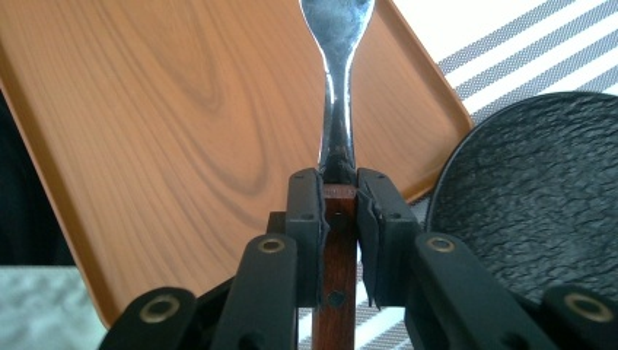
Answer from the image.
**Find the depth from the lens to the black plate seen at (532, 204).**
roughly 20.4cm

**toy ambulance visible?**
no

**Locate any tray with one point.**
(181, 110)

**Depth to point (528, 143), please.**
roughly 20.5cm

